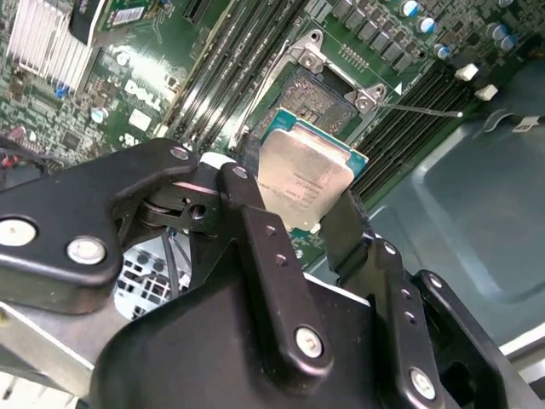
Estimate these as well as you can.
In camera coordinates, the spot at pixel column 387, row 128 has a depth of 0.238 meters.
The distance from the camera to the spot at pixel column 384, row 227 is 0.254 meters.
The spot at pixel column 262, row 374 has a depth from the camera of 0.059 meters.
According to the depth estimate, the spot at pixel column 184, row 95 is 0.227 meters from the camera.
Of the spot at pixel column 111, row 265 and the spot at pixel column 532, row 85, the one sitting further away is the spot at pixel column 532, row 85.
